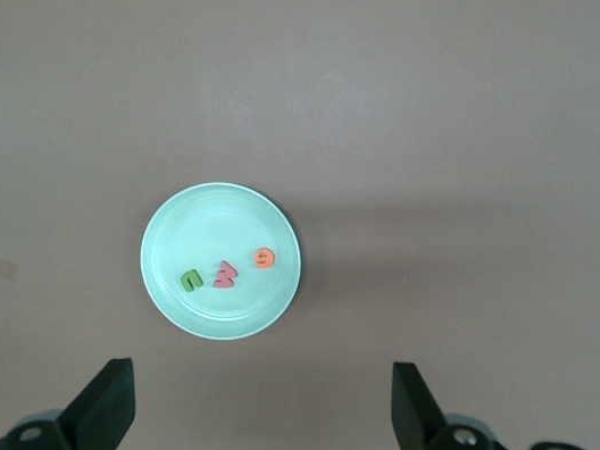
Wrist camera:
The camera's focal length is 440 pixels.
Measure how far the point at (380, 419) and the green plate at (213, 219) are from each other. Answer in a sentence.
Between the point at (380, 419) and the green plate at (213, 219), the distance is 347mm.
How far from the camera would you say the point at (502, 307) is? Answer in a sentence.
The range from the camera to the point at (502, 307) is 562mm.
is the camera less than 400mm away from the green plate at (213, 219)
Answer yes or no.
No
Give me the depth of the point at (226, 6). Answer in a sentence.
From the viewpoint of this photo, the point at (226, 6) is 511mm away.
